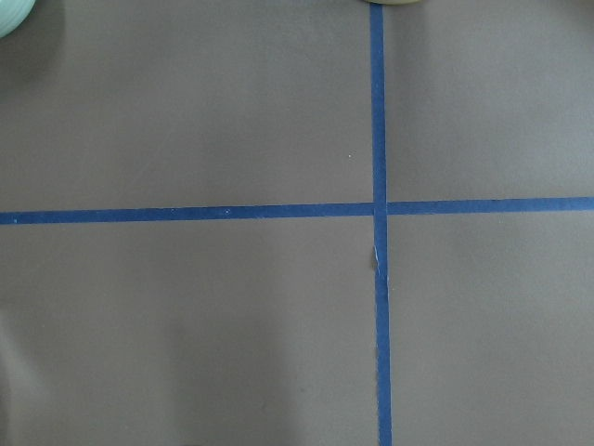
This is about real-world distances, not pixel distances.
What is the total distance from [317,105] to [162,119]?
0.400ft

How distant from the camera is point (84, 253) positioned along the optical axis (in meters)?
0.338

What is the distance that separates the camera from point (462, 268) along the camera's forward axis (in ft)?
1.078

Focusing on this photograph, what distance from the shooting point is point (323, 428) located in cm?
33.1

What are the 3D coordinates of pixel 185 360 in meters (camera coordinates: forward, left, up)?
(0.335, 0.088, -0.109)

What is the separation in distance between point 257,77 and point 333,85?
0.060 metres

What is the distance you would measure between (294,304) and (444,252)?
122mm

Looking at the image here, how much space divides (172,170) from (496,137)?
25.1 cm

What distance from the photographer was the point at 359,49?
1.090ft

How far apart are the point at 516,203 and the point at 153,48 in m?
0.306

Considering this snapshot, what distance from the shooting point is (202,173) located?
13.20 inches

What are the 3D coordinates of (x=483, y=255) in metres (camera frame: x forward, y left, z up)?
(0.328, -0.141, -0.026)

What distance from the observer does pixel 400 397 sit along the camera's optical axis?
329mm

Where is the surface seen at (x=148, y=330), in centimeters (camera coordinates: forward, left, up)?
(33.6, 11.7, -8.5)

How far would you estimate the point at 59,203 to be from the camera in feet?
1.112

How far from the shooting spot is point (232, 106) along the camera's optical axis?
0.335m

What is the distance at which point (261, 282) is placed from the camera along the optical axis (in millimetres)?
333

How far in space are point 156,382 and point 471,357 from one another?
24.5cm
